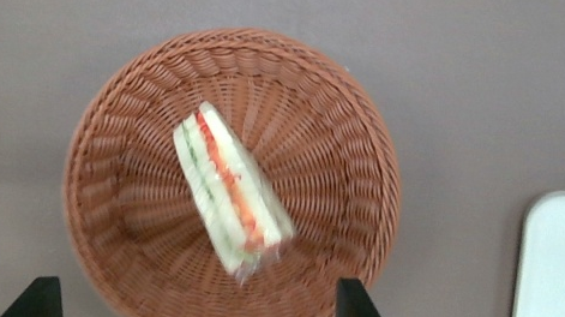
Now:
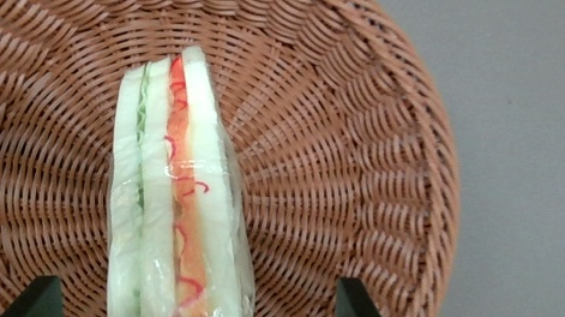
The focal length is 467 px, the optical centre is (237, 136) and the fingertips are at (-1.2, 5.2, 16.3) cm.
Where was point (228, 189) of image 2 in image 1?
[250, 172]
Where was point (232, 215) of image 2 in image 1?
[258, 185]
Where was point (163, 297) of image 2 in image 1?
[239, 235]
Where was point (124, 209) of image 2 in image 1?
[204, 203]
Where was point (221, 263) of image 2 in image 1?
[259, 210]
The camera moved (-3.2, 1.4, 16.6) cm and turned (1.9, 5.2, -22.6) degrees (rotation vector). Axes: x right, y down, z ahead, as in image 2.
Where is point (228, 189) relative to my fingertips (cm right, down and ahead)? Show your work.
Same point in image 1: (250, 172)
Lens distortion: small
With the camera's turn undone = (250, 172) rotated by (-1.9, -5.2, 22.6) degrees = (191, 181)
Disparity in x = 191 - 228 = -37 px
Pixels from centre = 191 - 237 = -46 px
Depth = (focal length × move right - pixels from centre × move ahead) / disparity = (467 × (-3.2) - (-46) × 16.6) / (-37) = (-1494.4 - (-763.6)) / (-37) = -730.8 / (-37) = 19.8 cm
Right of the camera = (x - centre x) × depth / focal length = (228 - 237) × 19.8 / 467 = -0.4 cm
Down from the camera = (y - centre y) × depth / focal length = (189 - 136) × 19.8 / 467 = 2.2 cm
From the fingertips = (right, down, depth) - fingertips = (-0.4, 2.2, 19.8) - (-1.2, 5.2, 16.3) = (0.8, -3.0, 3.5) cm
Is that point where the fingertips would close? no
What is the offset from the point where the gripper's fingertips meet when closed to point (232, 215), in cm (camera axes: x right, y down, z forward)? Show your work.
Same point in image 1: (258, 185)
Lens distortion: small
With the camera's turn undone = (258, 185) rotated by (-1.9, -5.2, 22.6) degrees = (193, 196)
Disparity in x = 193 - 232 = -39 px
Pixels from centre = 193 - 237 = -44 px
Depth = (focal length × move right - pixels from centre × move ahead) / disparity = (467 × (-3.2) - (-44) × 16.6) / (-39) = (-1494.4 - (-730.4)) / (-39) = -764 / (-39) = 19.6 cm
Right of the camera = (x - centre x) × depth / focal length = (232 - 237) × 19.6 / 467 = -0.2 cm
Down from the camera = (y - centre y) × depth / focal length = (215 - 136) × 19.6 / 467 = 3.3 cm
From the fingertips = (right, down, depth) - fingertips = (-0.2, 3.3, 19.6) - (-1.2, 5.2, 16.3) = (1.0, -1.9, 3.3) cm
Is that point where the fingertips would close? no
